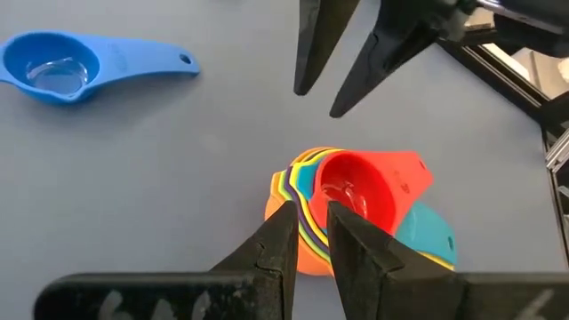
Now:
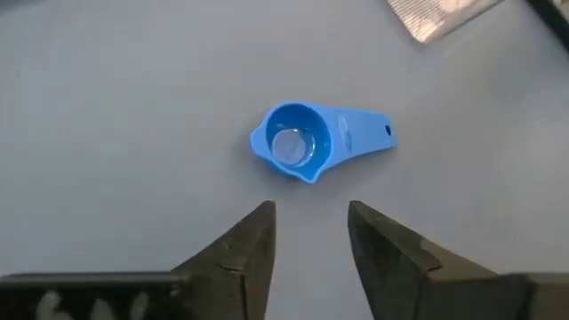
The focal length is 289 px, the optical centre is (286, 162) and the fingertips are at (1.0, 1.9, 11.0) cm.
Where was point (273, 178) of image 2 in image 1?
[37, 106]
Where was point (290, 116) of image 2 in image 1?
[44, 46]
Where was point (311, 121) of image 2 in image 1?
[73, 49]
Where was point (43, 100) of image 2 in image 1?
out of view
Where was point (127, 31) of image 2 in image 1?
out of view
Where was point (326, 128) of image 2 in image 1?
[93, 53]
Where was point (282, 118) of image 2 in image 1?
[34, 49]
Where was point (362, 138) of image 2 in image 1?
[143, 61]
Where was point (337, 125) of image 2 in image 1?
[107, 50]
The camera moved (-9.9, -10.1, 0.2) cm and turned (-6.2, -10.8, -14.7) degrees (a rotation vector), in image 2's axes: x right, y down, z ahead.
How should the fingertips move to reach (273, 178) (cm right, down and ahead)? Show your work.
In image 1: (37, 106)
Lens distortion: small
Corrected for the turn = (37, 106) rotated by (6.2, 10.8, 14.7) degrees = (135, 32)
Disparity in y = 32 - 178 = -146 px
Pixels from centre = 32 - 162 = -130 px
Depth = (focal length × move down - pixels from centre × move ahead) / disparity = (289 × (-10.1) - (-130) × 0.2) / (-146) = (-2918.9 - (-26)) / (-146) = -2892.9 / (-146) = 19.8 cm
Right of the camera = (x - centre x) × depth / focal length = (273 - 286) × 19.8 / 289 = -0.9 cm
Down from the camera = (y - centre y) × depth / focal length = (178 - 162) × 19.8 / 289 = 1.1 cm
Offset = (right, down, depth) - fingertips = (-0.9, 1.1, 19.8) - (1.0, 1.9, 11.0) = (-1.9, -0.8, 8.8) cm
Between the fingers? no
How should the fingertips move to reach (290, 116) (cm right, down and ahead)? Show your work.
In image 1: (44, 46)
Lens distortion: small
Corrected for the turn = (44, 46) rotated by (6.2, 10.8, 14.7) degrees = (151, -24)
Disparity in y = -24 - 116 = -140 px
Pixels from centre = -24 - 162 = -186 px
Depth = (focal length × move down - pixels from centre × move ahead) / disparity = (289 × (-10.1) - (-186) × 0.2) / (-140) = (-2918.9 - (-37.2)) / (-140) = -2881.7 / (-140) = 20.6 cm
Right of the camera = (x - centre x) × depth / focal length = (290 - 286) × 20.6 / 289 = 0.3 cm
Down from the camera = (y - centre y) × depth / focal length = (116 - 162) × 20.6 / 289 = -3.3 cm
Offset = (right, down, depth) - fingertips = (0.3, -3.3, 20.6) - (1.0, 1.9, 11.0) = (-0.7, -5.2, 9.6) cm
Between the fingers? no
